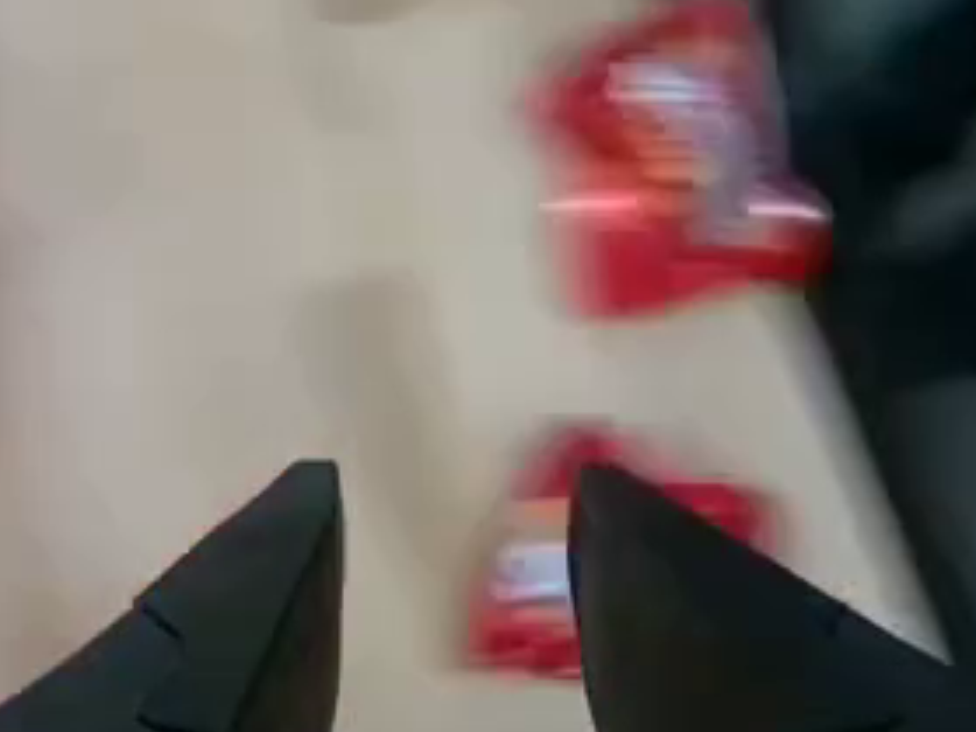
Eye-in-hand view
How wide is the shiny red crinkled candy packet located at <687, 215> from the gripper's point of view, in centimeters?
6.8

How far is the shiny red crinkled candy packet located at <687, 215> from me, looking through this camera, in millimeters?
312

